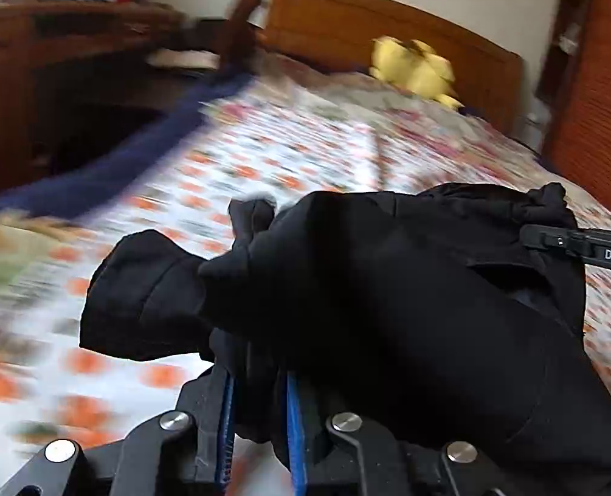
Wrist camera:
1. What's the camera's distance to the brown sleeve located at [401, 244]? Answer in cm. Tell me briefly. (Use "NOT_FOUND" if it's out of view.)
NOT_FOUND
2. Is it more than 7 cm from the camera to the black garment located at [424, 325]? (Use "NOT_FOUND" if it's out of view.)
Yes
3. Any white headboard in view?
No
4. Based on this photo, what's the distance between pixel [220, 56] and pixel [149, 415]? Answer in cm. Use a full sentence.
The actual distance between pixel [220, 56] and pixel [149, 415] is close to 122.7 cm.
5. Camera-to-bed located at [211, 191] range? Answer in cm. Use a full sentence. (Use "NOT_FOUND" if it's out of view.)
The depth at the bed located at [211, 191] is 43.3 cm.
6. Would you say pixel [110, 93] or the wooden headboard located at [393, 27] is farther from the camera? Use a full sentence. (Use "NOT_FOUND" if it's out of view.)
As for pixel [110, 93] and the wooden headboard located at [393, 27], the farther away is the wooden headboard located at [393, 27].
